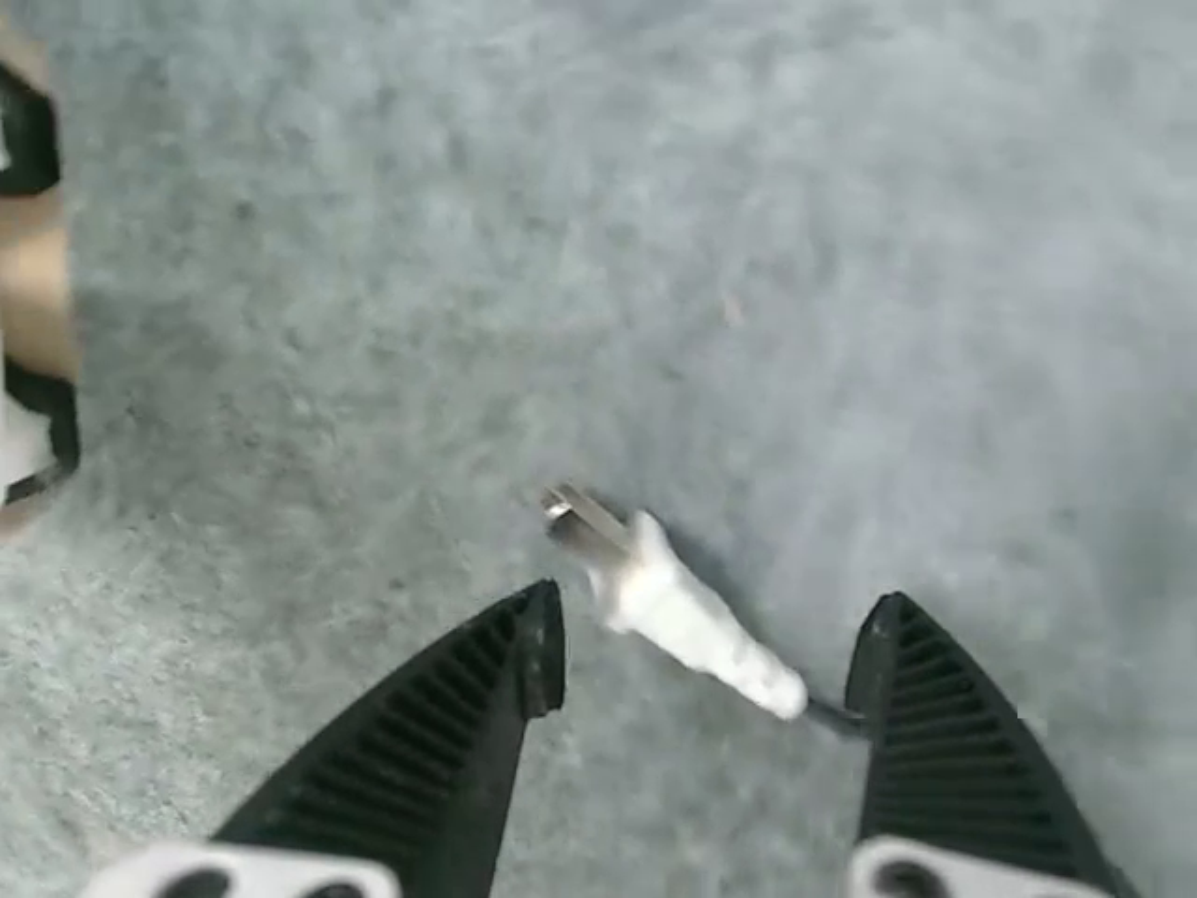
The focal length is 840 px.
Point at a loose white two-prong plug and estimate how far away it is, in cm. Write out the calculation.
Location: (664, 607)
Edges: (547, 491), (784, 720)
Size in the image = √((784 − 547)² + (720 − 491)²) = 330 px
Actual size ≈ 5.9 cm
Distance from the camera = focal length × actual size ÷ size in the image = 840 × 5.9 ÷ 330 = 15.0 cm
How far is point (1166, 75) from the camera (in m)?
0.10
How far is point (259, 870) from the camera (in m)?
0.07
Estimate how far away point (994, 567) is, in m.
0.14
